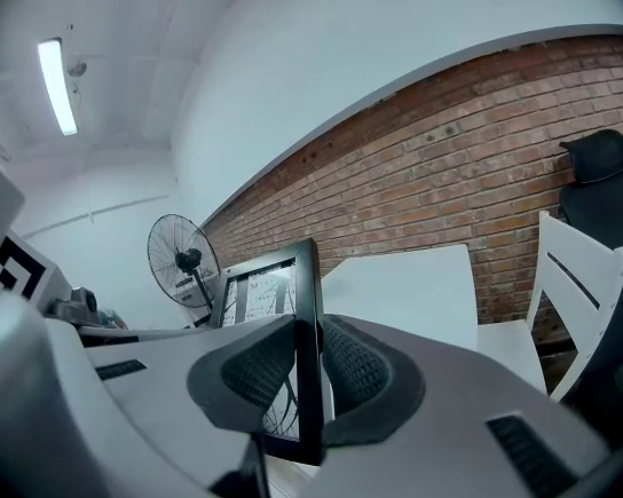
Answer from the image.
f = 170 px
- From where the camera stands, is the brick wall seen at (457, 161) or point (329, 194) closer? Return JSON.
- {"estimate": "brick wall seen at (457, 161)"}
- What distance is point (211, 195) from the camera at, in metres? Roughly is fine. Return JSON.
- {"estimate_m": 1.5}
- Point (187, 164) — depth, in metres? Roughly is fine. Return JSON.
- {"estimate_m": 1.8}
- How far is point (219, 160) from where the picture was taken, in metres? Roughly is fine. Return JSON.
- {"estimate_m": 1.3}
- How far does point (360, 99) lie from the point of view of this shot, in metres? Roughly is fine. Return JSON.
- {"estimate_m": 0.5}
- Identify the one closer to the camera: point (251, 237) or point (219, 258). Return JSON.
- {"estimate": "point (251, 237)"}
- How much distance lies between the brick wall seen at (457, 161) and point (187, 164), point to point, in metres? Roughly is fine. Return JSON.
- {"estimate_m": 2.6}
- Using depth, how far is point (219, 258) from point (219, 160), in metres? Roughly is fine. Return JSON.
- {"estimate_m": 1.5}
